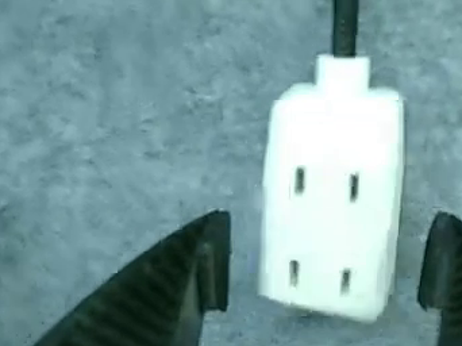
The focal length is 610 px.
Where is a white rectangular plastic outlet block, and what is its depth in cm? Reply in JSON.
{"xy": [334, 189], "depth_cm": 13.2}
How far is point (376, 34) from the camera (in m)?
0.136
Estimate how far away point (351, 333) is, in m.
0.158
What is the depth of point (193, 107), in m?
0.148
